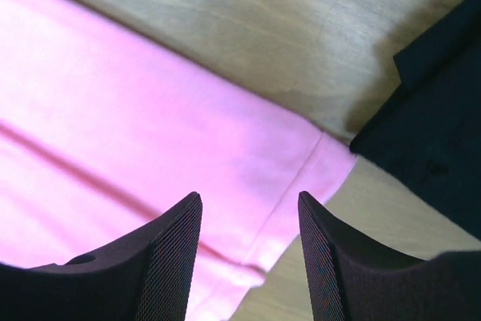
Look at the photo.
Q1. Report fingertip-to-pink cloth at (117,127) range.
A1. 9.6 cm

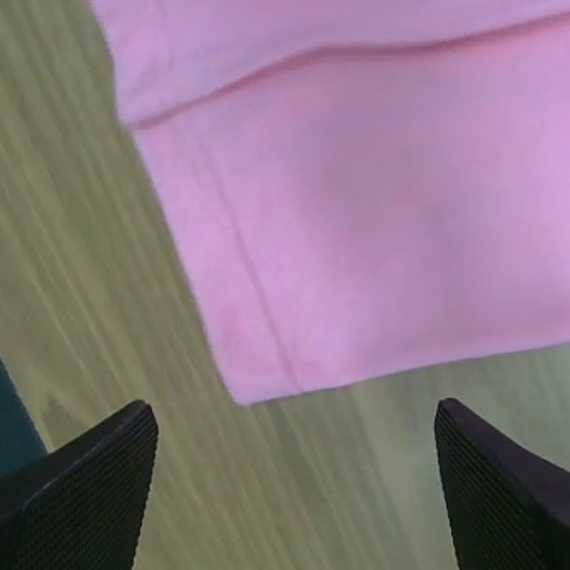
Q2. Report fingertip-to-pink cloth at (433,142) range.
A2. 10.5 cm

